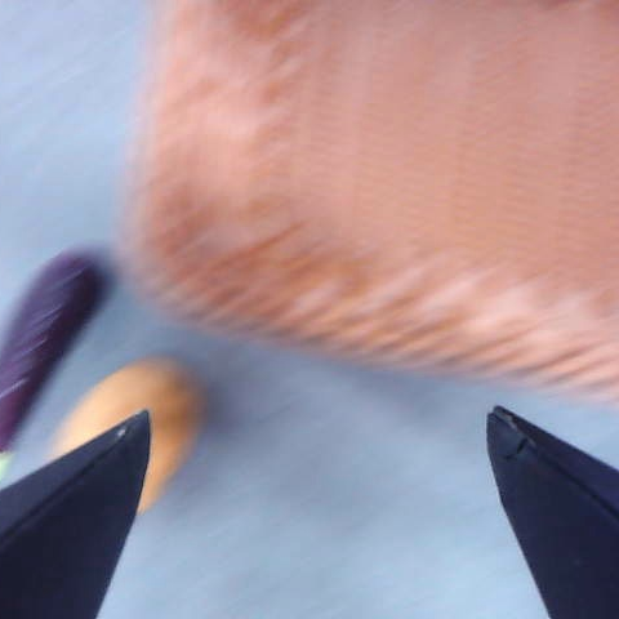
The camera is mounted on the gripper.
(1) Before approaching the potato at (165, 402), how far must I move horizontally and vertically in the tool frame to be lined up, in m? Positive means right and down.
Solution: (-0.084, 0.087)
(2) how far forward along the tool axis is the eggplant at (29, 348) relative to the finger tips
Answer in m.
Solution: 0.218
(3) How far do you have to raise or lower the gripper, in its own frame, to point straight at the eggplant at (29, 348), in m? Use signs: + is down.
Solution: 0.078
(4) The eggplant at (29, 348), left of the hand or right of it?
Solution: left
